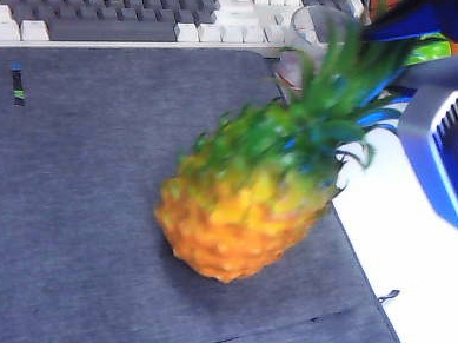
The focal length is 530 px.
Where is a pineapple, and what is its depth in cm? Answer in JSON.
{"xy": [244, 197], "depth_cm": 31.1}
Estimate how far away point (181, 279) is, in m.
0.390
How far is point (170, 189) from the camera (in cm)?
35.4
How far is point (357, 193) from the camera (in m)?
0.523
